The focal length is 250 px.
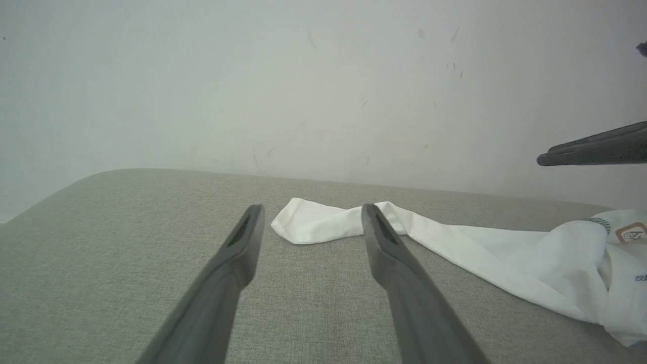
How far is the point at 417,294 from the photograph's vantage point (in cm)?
6.4

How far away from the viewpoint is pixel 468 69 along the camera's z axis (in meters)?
0.478

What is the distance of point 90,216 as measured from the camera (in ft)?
0.995

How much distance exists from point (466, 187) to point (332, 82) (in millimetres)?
408

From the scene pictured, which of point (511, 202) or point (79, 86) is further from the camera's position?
point (79, 86)

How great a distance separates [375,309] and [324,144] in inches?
15.65

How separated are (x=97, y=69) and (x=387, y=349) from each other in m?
0.687

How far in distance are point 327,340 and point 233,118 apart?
18.61 inches

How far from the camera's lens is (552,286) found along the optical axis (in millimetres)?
229

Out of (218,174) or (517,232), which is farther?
(218,174)

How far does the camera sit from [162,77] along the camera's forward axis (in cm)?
50.0

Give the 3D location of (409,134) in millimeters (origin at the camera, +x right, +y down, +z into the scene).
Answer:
(191, -90, 547)

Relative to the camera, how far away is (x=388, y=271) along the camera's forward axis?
78mm

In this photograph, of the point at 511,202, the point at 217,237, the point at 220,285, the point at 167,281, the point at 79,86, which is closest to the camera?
the point at 220,285

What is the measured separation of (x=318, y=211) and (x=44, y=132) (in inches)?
27.51

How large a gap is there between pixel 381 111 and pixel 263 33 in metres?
0.275

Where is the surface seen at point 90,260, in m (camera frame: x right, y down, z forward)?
(-0.230, 0.084, 0.239)

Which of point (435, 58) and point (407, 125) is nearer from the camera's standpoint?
point (435, 58)

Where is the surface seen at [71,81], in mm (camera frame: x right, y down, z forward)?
(-529, -201, 501)

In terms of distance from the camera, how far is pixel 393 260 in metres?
0.076

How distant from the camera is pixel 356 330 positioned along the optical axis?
19.7cm

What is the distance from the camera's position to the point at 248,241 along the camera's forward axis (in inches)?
3.30

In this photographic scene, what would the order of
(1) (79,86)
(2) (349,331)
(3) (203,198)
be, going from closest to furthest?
1. (2) (349,331)
2. (3) (203,198)
3. (1) (79,86)
